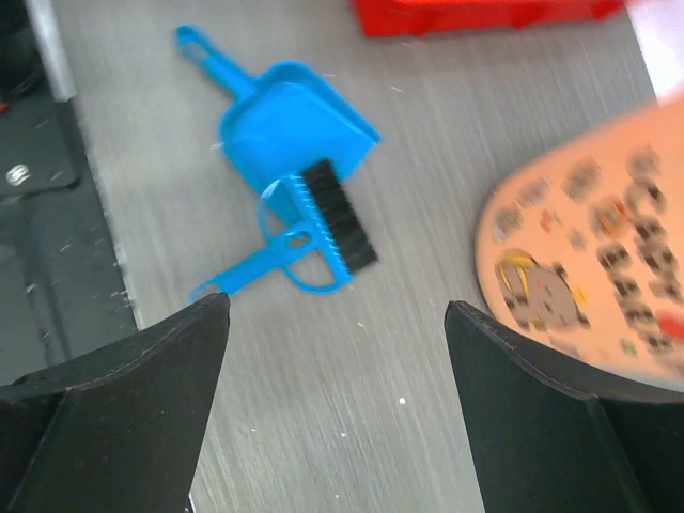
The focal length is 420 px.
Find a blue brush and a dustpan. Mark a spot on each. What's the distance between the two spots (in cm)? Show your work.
Blue brush: pixel (328, 224), depth ≈ 35.5 cm
Dustpan: pixel (285, 122), depth ≈ 37.0 cm
Gap across the image ≈ 10.0 cm
Depth gap = 37.0 - 35.5 = 1.5 cm
Straight-line distance = √(gap across the image² + depth gap²) = √(10.0² + 1.5²) = 10.1 cm
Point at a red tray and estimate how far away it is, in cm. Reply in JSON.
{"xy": [383, 18], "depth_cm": 38.5}
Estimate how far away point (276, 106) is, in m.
0.368
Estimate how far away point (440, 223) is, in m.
0.417
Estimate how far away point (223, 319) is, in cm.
14.7
